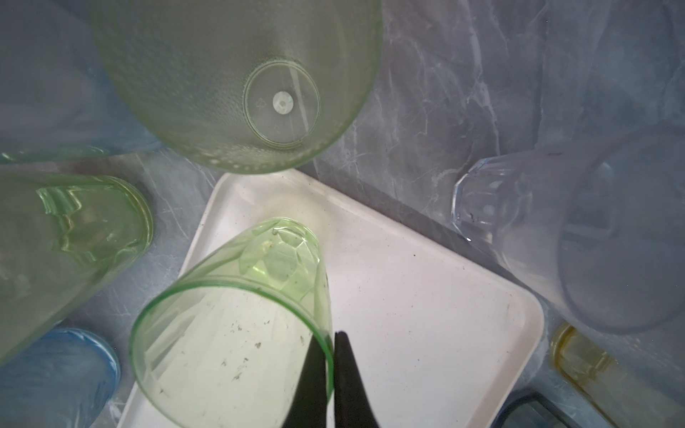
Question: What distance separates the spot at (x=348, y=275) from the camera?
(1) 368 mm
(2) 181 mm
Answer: (2)

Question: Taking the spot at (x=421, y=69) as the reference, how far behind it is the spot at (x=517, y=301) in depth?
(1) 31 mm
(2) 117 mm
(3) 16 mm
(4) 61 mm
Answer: (1)

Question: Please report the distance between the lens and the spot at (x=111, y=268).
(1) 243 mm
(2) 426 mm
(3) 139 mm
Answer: (3)

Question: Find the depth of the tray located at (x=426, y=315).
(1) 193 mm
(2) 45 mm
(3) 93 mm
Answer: (1)

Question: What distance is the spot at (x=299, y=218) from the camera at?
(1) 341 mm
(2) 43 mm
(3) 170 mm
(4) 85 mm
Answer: (3)

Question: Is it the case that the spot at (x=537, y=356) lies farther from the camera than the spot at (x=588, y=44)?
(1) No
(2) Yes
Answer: (2)

